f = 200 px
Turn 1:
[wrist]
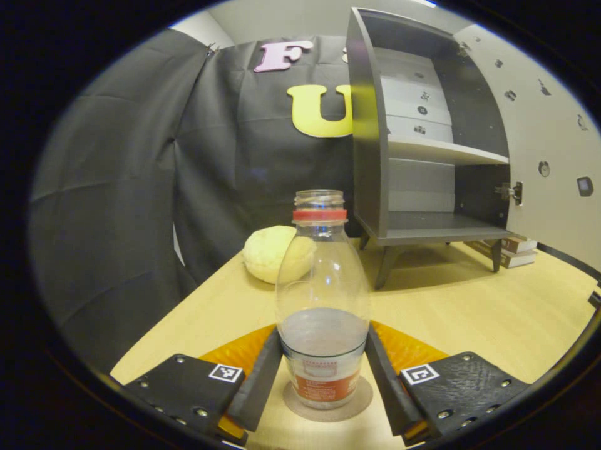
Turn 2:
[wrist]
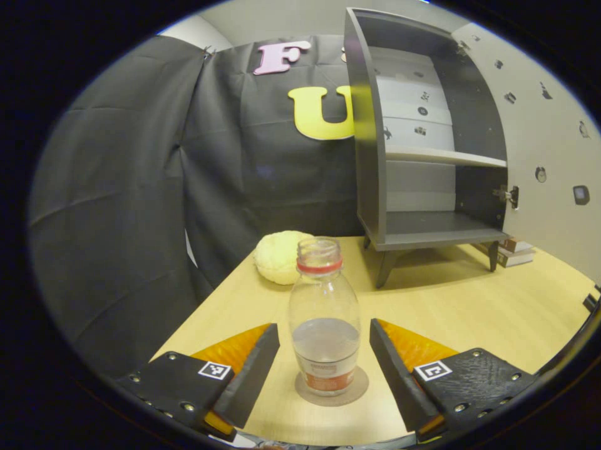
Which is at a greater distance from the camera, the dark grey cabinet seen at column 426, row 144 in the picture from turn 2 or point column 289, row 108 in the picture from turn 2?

Point column 289, row 108 in the picture from turn 2.

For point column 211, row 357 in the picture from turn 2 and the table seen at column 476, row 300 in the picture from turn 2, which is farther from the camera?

The table seen at column 476, row 300 in the picture from turn 2.

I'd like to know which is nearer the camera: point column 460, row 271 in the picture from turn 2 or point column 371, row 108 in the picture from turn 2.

Point column 371, row 108 in the picture from turn 2.

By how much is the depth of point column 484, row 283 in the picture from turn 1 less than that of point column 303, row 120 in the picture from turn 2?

39.3 cm.

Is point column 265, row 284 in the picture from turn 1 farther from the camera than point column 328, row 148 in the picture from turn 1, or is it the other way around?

Point column 328, row 148 in the picture from turn 1.

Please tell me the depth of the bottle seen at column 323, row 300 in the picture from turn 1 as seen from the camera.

About 9.5 cm.

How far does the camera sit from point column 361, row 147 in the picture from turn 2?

About 51.6 cm.

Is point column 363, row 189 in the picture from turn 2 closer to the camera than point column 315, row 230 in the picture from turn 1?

No.

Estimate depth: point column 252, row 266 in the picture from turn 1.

About 43.3 cm.

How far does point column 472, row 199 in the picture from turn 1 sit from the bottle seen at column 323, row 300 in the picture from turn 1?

About 64.8 cm.

